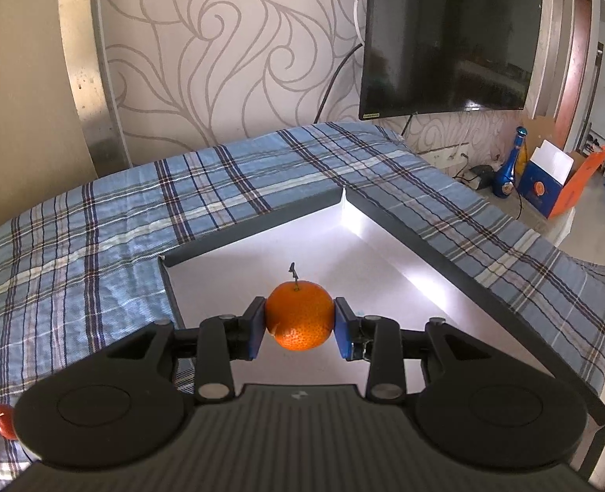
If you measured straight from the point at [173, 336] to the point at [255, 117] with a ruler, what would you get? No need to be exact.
53 cm or so.

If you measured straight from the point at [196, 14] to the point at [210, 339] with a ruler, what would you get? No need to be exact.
50 cm or so.

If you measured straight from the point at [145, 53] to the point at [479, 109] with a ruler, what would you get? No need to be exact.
92 cm or so.

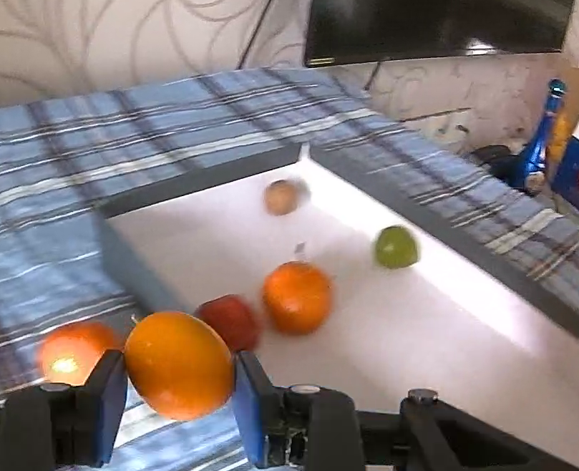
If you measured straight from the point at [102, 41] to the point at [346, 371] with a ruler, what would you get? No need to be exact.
52 cm or so.

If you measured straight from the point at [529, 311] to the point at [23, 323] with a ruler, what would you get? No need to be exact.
29 cm or so.

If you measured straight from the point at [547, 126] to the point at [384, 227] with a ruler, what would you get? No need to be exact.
109 cm or so.

